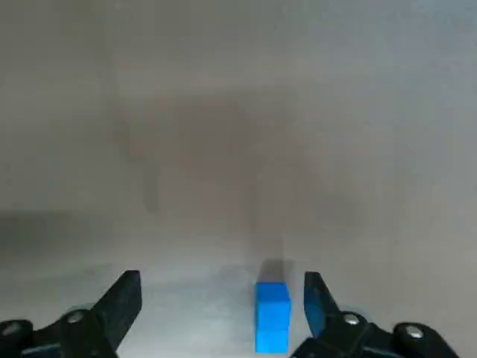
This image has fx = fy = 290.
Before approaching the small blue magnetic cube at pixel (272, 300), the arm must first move 27 millimetres to the right and 19 millimetres down.
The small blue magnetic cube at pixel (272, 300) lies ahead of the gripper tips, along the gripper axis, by 10 millimetres.
